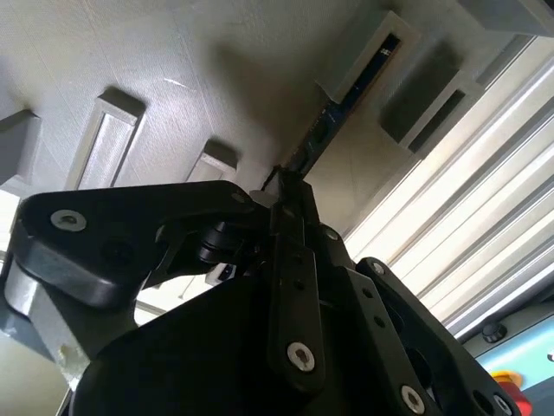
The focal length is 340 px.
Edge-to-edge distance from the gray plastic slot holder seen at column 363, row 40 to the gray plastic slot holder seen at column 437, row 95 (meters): 0.020
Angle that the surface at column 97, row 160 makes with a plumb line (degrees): 77
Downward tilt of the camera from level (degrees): 57
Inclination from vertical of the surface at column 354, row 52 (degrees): 0
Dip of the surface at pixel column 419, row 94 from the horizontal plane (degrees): 87
